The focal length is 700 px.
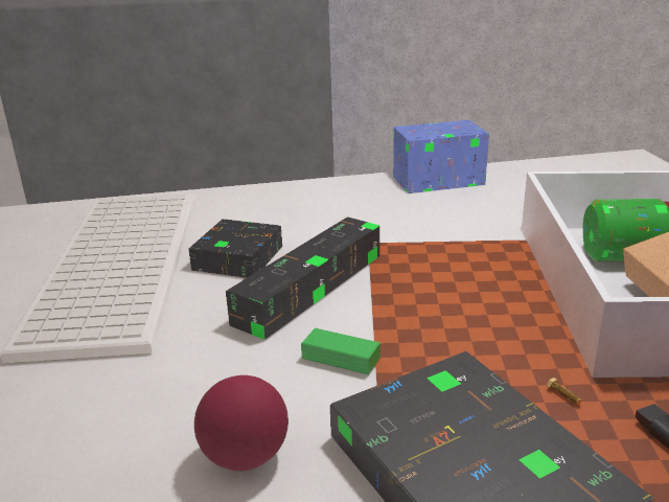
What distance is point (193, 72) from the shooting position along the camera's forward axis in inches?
68.57

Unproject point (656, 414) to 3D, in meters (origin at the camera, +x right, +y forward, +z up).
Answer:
(0.246, 0.525, -0.125)

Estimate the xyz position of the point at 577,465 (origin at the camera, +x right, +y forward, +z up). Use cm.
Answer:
(16.1, 45.7, -14.2)

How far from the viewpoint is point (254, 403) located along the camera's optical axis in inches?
18.99

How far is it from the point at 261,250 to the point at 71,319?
208 millimetres

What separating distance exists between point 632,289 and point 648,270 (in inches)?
2.14

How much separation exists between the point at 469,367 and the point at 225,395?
19.7cm

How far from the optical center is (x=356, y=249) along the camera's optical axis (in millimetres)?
756

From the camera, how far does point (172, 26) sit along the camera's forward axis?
5.534ft

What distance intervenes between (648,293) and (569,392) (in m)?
0.184

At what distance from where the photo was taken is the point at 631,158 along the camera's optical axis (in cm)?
107.9

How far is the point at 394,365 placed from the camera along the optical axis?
2.017 feet

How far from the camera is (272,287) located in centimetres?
66.5

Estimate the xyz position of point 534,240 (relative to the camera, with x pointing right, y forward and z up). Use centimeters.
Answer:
(22.8, 78.8, 1.2)

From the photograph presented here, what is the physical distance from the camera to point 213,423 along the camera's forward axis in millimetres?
478

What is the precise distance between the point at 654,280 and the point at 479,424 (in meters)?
0.276

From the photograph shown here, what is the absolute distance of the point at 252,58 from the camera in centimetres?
175.1

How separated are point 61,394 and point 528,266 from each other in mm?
487
